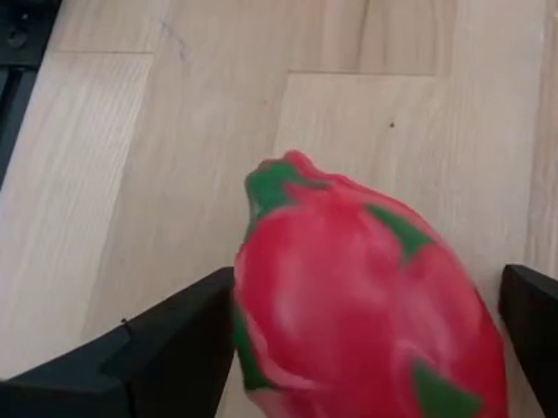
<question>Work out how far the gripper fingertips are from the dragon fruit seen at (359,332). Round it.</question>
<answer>4 cm</answer>
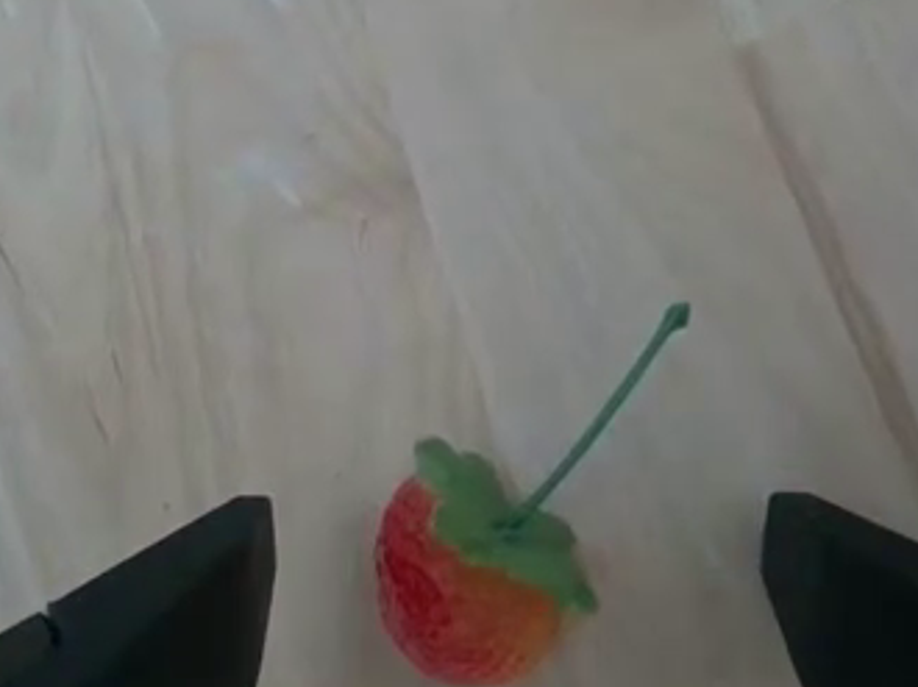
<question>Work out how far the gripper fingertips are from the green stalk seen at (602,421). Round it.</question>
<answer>2 cm</answer>
